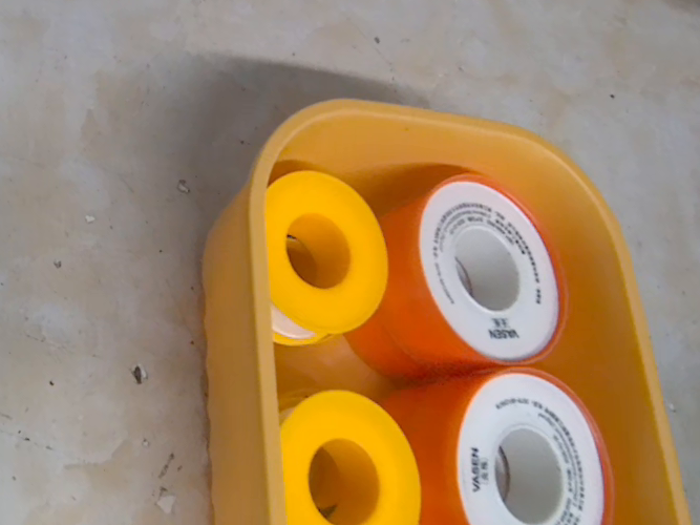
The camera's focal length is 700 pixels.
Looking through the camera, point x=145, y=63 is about 305mm away.
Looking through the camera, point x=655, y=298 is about 444mm away.
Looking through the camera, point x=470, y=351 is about 294mm away.
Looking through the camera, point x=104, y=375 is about 257mm away.
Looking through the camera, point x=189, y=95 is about 314mm away.
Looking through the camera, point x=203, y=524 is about 267mm away.
